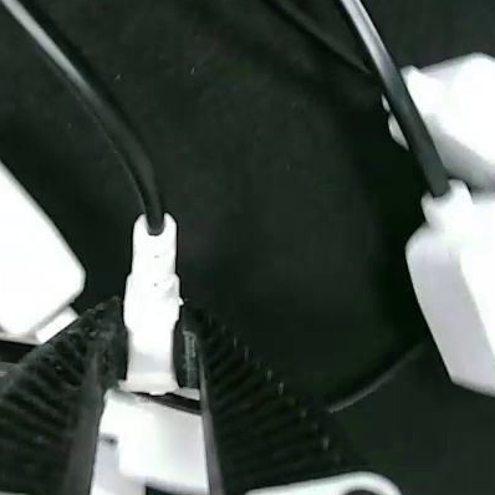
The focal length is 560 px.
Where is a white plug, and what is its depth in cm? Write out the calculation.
Pixel: (151, 314)
Opposite edges: (125, 303), (179, 305)
Span in the image = √((179 − 125)² + (305 − 303)²) = 54 px
True span ≈ 1.3 cm
Depth = focal length × true span / span in the image = 560 × 1.3 / 54 = 13.5 cm
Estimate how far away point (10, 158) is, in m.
0.139
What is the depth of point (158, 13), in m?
0.137
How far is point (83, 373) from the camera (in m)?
0.107
